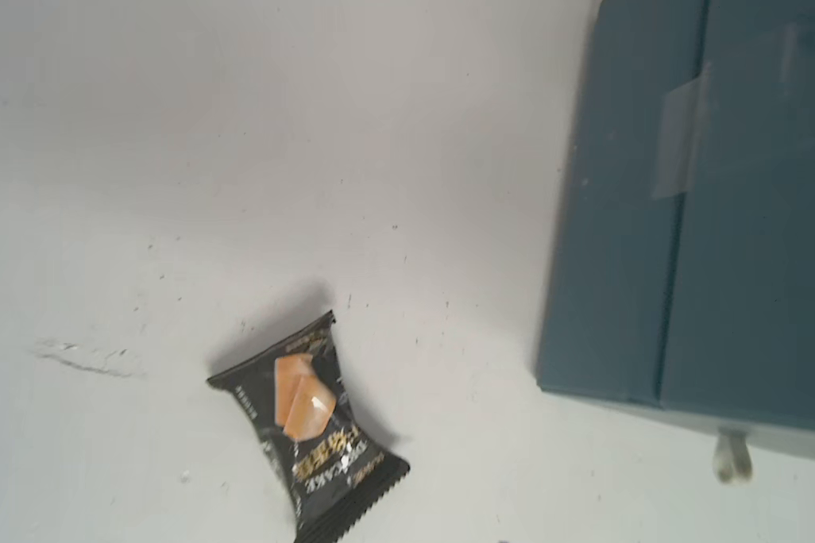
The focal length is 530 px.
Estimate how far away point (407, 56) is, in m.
0.280
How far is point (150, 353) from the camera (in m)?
0.217
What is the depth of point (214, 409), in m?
0.224
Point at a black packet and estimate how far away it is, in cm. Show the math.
Location: (336, 471)
Endpoints: (270, 347), (359, 517)
Size in the image = sqrt((359 - 270)^2 + (517 - 347)^2) = 192 px
Real size: about 7.9 cm
Depth = focal length * real size / size in the image = 530 * 7.9 / 192 = 21.8 cm
